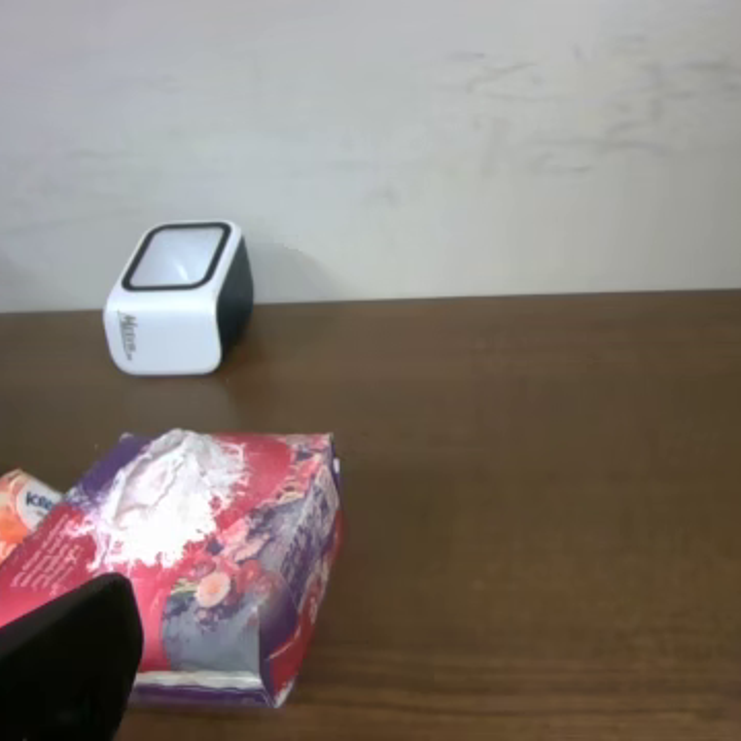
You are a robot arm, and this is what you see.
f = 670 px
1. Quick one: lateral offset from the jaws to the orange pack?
21.3 cm to the left
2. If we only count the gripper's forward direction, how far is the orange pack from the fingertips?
18.4 cm
